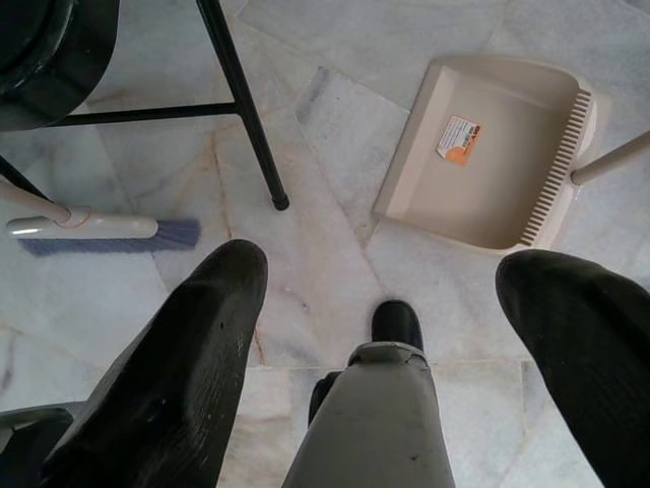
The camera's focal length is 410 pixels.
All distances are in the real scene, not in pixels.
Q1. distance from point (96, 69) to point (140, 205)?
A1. around 456 mm

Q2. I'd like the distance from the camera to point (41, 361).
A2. around 714 mm

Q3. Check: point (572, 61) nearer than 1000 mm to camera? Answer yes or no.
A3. yes

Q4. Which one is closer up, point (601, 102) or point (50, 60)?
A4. point (50, 60)

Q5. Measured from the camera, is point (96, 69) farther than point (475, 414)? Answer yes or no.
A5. no

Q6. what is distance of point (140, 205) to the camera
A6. around 692 mm

